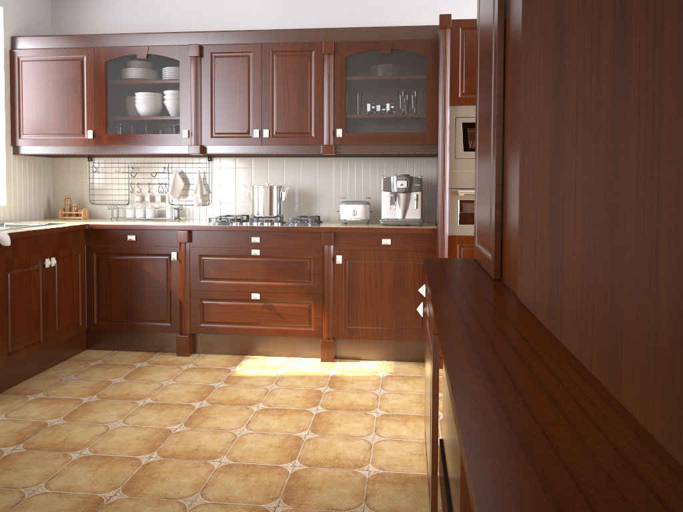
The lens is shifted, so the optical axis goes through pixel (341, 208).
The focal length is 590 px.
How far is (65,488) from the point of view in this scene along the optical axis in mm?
2047

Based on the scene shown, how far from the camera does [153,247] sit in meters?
3.68

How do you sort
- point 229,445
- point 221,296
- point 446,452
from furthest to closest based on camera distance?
point 221,296 → point 229,445 → point 446,452

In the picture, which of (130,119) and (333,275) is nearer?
(333,275)

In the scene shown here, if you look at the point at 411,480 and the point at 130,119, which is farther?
the point at 130,119

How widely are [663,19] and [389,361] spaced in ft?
8.68

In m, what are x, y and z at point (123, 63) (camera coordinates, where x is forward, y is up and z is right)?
(3.78, 0.94, -1.40)

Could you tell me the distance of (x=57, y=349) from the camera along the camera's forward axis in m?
3.46

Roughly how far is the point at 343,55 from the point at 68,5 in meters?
2.18

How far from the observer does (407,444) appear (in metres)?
2.41

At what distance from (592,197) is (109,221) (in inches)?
131

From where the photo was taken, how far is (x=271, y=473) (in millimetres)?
2159

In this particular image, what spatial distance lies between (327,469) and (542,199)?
1.39 metres

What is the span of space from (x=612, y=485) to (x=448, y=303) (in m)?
0.79

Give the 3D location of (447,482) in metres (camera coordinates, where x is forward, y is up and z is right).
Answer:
(1.83, -0.85, 0.33)

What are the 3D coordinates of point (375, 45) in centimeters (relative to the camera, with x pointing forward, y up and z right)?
(359, 100, 21)

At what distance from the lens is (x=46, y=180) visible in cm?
427

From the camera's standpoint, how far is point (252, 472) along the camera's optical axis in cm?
217

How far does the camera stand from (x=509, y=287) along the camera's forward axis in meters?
1.48

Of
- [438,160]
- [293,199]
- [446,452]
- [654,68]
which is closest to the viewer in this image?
[654,68]

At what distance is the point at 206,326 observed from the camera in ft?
12.0

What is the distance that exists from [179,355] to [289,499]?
1850 millimetres

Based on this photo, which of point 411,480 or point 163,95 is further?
point 163,95
